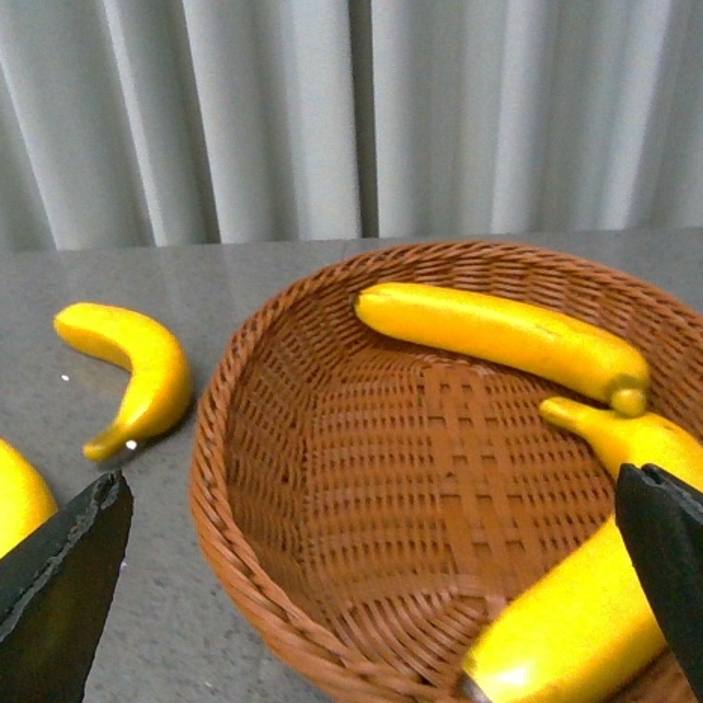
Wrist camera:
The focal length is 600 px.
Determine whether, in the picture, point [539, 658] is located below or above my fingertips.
Below
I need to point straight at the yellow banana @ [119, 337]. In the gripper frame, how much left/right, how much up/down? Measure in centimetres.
Left 13.9 centimetres; down 13.2 centimetres
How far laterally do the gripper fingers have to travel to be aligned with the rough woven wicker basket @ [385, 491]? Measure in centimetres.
Right 3.0 centimetres
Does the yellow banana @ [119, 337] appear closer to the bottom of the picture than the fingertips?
No
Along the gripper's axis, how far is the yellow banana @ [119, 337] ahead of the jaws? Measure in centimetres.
Approx. 28.8 centimetres
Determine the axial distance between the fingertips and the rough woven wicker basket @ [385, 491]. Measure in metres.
Approx. 0.147 metres
